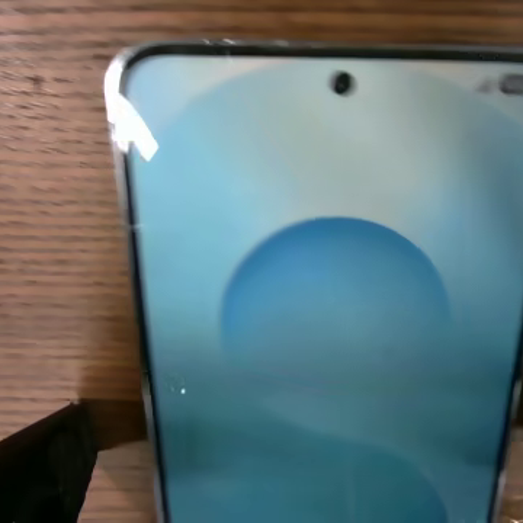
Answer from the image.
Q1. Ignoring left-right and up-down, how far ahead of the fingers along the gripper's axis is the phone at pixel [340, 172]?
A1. Estimated 8 mm.

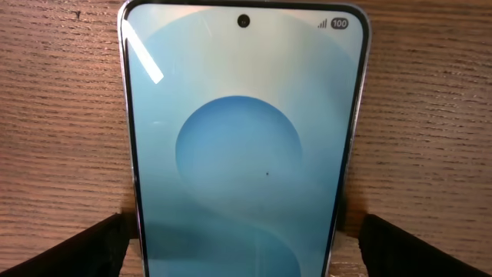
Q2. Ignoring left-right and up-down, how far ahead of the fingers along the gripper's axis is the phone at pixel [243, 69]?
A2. Estimated 9 mm.

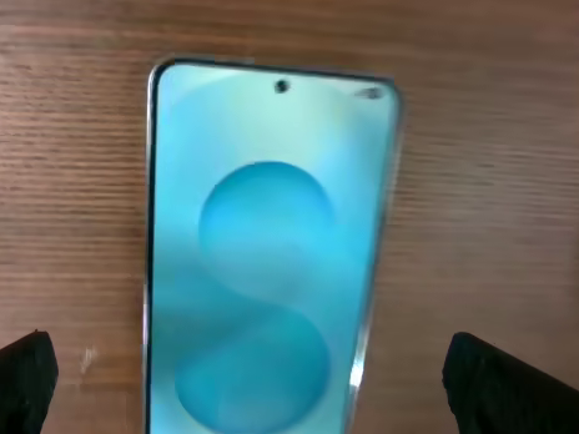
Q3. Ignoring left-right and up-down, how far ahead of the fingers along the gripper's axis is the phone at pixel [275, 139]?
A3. Estimated 39 mm.

